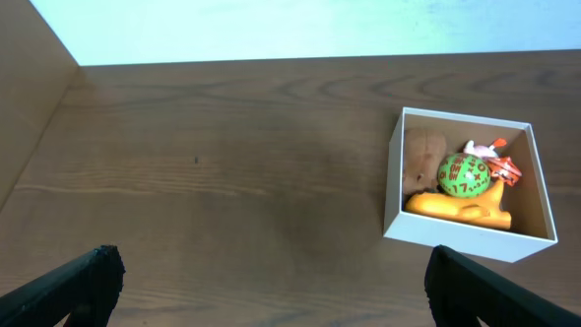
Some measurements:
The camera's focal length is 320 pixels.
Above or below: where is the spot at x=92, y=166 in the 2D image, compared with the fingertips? above
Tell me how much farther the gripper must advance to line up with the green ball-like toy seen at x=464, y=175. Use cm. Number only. 31.1
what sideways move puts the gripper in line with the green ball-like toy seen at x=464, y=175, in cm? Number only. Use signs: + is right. 27.3
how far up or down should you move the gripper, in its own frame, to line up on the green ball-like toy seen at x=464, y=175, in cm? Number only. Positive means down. 15.4
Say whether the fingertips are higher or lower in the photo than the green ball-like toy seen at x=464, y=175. lower
